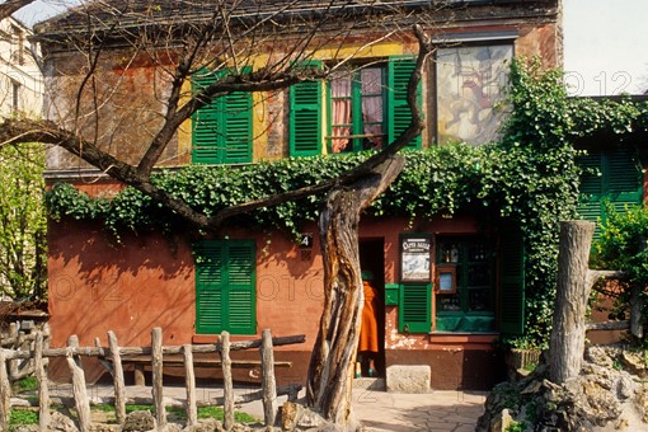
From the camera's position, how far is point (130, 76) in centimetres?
1417

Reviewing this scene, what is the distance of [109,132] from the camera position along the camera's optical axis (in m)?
14.1

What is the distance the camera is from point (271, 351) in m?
9.02

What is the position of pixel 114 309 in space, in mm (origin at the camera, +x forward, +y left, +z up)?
(13961, 3797, -1697)

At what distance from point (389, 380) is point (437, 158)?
3.79 m

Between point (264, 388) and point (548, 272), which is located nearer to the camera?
point (264, 388)

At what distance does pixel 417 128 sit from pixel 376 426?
4.01m

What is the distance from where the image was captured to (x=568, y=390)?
851 cm

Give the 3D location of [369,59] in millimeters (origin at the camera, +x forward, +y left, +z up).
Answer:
(13546, -795, 2764)

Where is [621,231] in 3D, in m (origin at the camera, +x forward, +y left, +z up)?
(9.43, -3.67, -0.20)

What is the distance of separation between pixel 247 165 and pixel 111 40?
11.4 feet

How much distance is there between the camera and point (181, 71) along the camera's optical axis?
31.3 ft

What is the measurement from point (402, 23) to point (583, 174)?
157 inches

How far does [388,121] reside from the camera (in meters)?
13.3

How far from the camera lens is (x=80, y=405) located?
9156 mm

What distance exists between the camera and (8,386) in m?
9.40

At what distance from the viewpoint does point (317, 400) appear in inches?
349

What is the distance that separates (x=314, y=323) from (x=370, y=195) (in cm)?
466

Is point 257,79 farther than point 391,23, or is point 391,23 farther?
point 391,23

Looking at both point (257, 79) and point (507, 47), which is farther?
point (507, 47)

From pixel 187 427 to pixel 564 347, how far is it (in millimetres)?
4455
